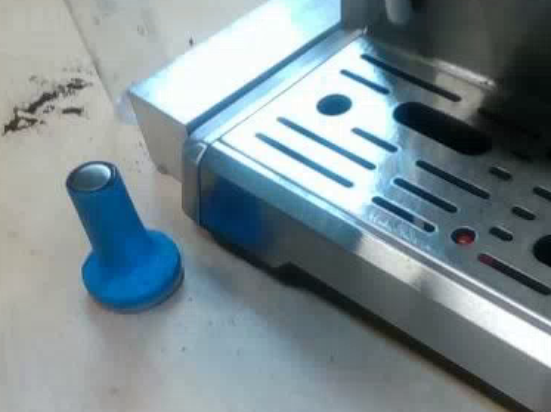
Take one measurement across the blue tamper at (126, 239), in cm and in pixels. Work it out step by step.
Real span ≈ 7.3 cm
Edges: (113, 164), (138, 308)
Apparent span = √((138 − 113)² + (308 − 164)²) = 146 px
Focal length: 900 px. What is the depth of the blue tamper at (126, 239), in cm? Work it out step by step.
Distance = focal length × real span ÷ apparent span = 900 × 7.3 ÷ 146 = 45.0 cm
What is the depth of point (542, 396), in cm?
36.0
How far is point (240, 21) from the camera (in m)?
0.53
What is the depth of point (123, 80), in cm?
53.5
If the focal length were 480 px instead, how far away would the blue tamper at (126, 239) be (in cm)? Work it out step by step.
Distance = focal length × real span ÷ apparent span = 480 × 7.3 ÷ 146 = 24.0 cm
